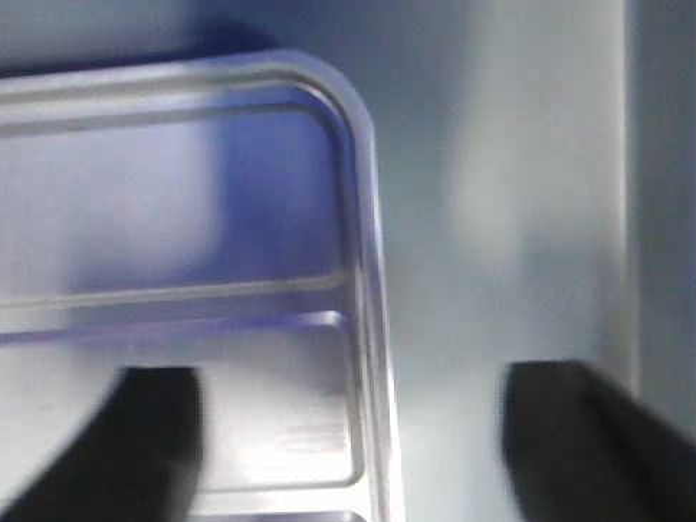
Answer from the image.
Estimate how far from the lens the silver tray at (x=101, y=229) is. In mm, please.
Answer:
138 millimeters.
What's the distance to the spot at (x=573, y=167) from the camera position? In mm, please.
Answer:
139 millimeters.
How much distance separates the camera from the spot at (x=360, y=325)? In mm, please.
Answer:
136 millimeters.
